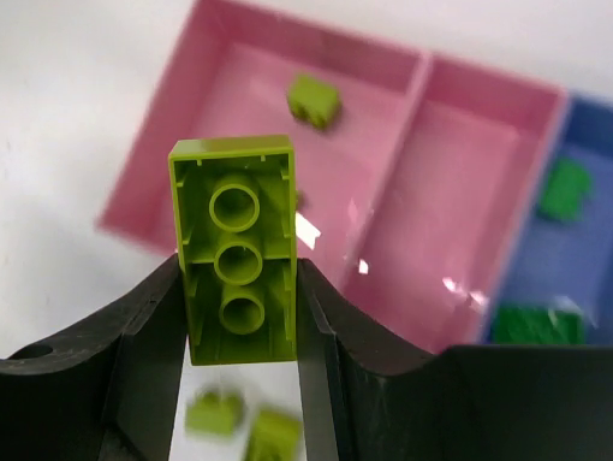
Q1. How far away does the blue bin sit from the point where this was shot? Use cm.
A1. 29.2 cm

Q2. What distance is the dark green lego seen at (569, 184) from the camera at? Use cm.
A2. 27.0 cm

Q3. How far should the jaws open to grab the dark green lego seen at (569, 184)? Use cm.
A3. 2.1 cm

